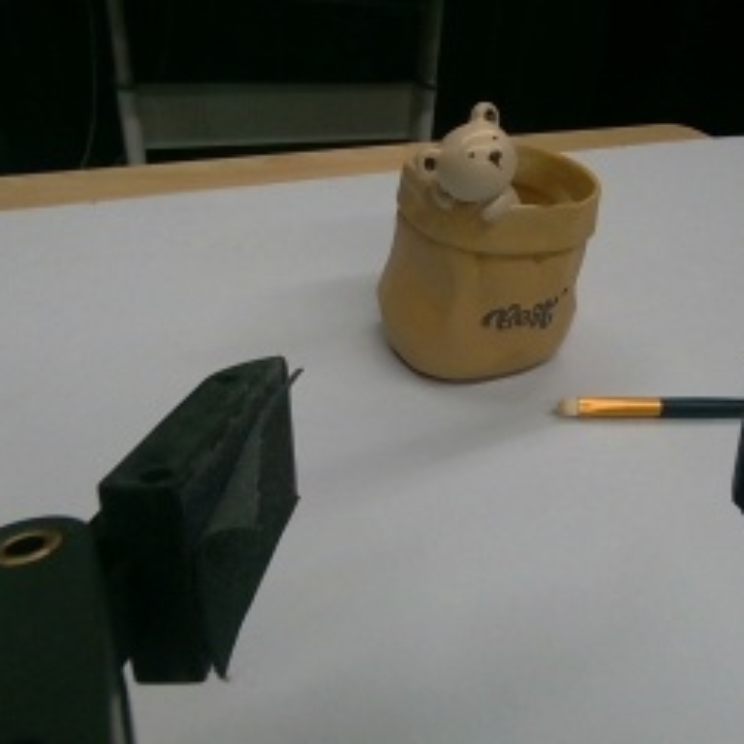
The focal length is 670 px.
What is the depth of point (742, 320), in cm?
35.1
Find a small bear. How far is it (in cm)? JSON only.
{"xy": [469, 165], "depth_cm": 21.7}
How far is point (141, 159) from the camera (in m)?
1.53
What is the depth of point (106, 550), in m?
0.07
